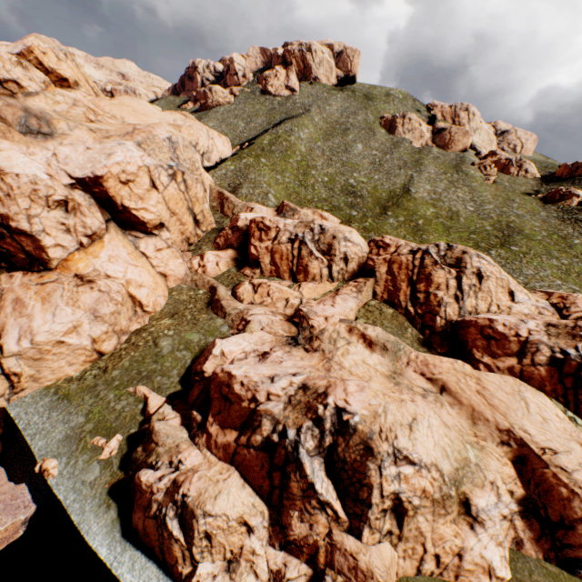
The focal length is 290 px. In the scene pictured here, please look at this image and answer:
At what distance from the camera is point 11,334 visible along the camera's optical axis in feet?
85.8

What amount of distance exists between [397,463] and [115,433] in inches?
820

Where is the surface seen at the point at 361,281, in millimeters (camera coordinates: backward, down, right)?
(-38219, -1254, 9256)

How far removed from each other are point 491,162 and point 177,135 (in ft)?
243

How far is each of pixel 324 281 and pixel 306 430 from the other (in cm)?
2382

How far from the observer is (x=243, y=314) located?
3306 cm

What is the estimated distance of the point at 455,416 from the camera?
76.8ft

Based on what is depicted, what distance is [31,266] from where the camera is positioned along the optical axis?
3114cm

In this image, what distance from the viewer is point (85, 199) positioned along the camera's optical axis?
107 ft

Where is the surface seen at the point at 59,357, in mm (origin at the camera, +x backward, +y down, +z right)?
(-26562, 6101, -21125)

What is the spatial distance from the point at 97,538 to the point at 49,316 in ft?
63.0

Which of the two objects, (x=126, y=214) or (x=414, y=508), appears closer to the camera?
(x=414, y=508)

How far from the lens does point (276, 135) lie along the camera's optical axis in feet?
231

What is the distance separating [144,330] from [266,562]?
23.9 m

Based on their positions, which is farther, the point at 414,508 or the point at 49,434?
the point at 49,434

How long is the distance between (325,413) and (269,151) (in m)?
63.2

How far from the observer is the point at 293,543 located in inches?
651

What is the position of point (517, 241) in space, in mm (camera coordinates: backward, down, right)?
(-49156, -8372, 38327)

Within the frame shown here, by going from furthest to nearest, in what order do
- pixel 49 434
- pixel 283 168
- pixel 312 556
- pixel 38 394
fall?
pixel 283 168, pixel 38 394, pixel 49 434, pixel 312 556

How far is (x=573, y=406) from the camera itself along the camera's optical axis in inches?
965

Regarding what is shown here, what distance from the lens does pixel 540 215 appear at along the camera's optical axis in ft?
186

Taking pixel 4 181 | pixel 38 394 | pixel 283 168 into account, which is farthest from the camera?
pixel 283 168

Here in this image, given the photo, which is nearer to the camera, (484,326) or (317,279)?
(484,326)
